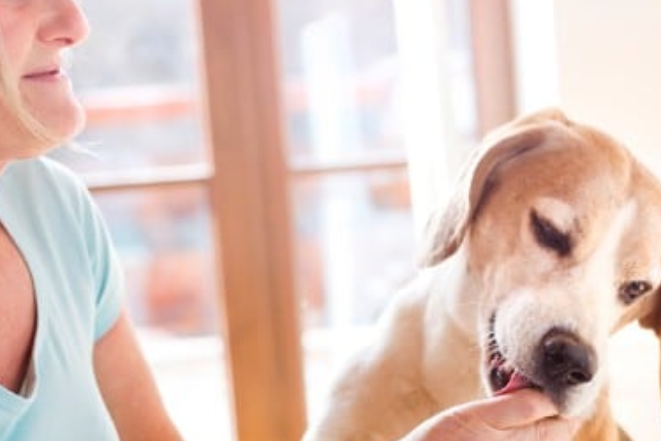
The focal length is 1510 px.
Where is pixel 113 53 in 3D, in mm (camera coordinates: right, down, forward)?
(-408, -313, 2852)

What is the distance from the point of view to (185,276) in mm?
2883

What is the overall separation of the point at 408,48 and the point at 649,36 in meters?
0.88

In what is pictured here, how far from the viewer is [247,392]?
114 inches

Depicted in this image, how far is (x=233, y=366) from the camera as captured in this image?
2880 millimetres

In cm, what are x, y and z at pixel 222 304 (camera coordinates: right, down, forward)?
(-21, 16, 287)

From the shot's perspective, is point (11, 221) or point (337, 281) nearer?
point (11, 221)

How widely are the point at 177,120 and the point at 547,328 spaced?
190 centimetres

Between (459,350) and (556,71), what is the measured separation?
1.47m

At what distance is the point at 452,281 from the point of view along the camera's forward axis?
1.22 m

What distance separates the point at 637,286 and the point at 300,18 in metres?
1.81

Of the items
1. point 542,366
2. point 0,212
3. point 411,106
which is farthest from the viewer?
point 411,106

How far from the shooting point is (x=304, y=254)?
292cm

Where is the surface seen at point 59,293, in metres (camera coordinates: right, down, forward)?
(-0.22, 0.06, 1.23)

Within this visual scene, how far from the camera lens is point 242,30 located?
2.82 m

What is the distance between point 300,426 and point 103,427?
1717 millimetres

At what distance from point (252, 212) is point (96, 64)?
0.41m

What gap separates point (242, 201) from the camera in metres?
2.85

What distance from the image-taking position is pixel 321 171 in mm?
2893

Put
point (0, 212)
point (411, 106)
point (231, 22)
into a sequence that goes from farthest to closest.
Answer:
1. point (231, 22)
2. point (411, 106)
3. point (0, 212)

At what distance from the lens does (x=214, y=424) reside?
2.95 m

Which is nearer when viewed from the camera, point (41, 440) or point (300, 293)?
point (41, 440)

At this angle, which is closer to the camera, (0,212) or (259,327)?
(0,212)
